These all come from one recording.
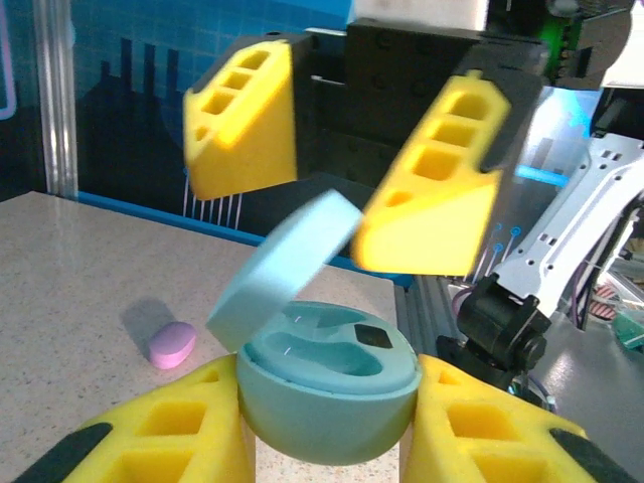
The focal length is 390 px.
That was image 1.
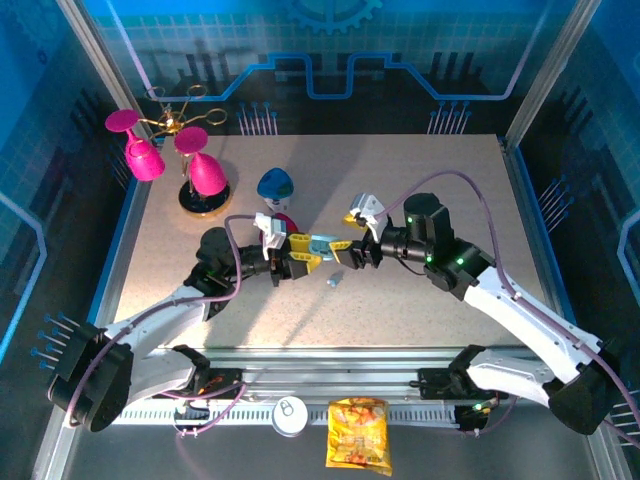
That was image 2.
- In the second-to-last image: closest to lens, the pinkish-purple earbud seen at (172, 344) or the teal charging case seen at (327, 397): the teal charging case
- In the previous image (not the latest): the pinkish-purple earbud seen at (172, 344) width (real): 5.8 centimeters
